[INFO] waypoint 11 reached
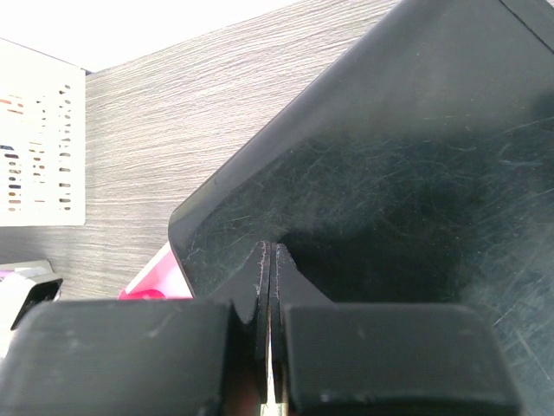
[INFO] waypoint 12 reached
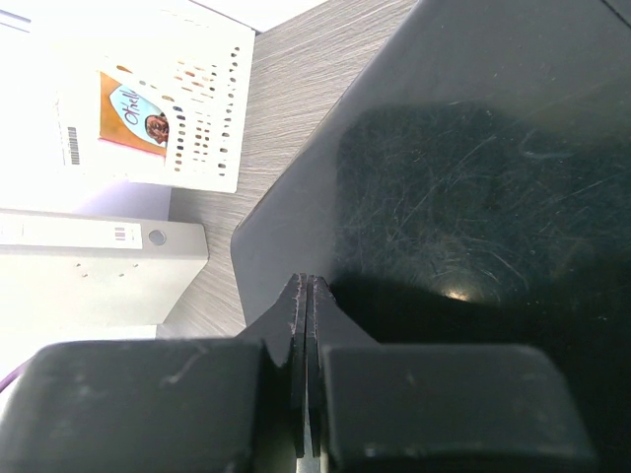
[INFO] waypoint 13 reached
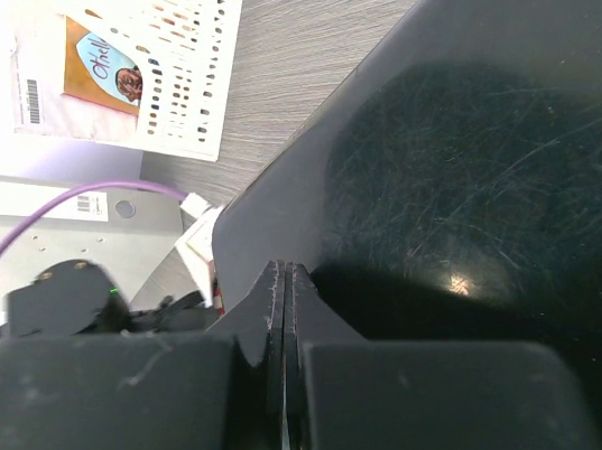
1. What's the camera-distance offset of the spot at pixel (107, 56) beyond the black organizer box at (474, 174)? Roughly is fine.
Approximately 0.47 m.
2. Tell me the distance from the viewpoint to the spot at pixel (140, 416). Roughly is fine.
Approximately 0.03 m.
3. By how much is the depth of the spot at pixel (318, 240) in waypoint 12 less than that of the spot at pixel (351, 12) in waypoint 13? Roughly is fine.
0.27 m.
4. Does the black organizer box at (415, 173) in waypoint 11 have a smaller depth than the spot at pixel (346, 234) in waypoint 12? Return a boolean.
True
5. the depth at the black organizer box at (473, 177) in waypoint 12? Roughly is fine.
Approximately 0.11 m.
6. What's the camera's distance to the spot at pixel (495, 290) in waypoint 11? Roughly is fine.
Approximately 0.12 m.
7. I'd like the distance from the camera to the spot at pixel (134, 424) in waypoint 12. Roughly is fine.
Approximately 0.03 m.
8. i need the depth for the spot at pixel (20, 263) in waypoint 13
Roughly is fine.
Approximately 0.62 m.
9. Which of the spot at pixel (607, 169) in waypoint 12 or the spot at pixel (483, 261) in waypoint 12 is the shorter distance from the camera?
The spot at pixel (607, 169) in waypoint 12.
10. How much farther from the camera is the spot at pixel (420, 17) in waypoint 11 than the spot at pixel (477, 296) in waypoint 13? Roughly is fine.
0.02 m.
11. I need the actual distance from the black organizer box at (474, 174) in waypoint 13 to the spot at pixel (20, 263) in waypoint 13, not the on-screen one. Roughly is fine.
Approximately 0.68 m.
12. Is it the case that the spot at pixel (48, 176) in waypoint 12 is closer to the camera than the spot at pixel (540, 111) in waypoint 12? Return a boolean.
False
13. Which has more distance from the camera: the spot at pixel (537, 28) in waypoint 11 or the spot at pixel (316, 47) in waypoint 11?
The spot at pixel (316, 47) in waypoint 11.
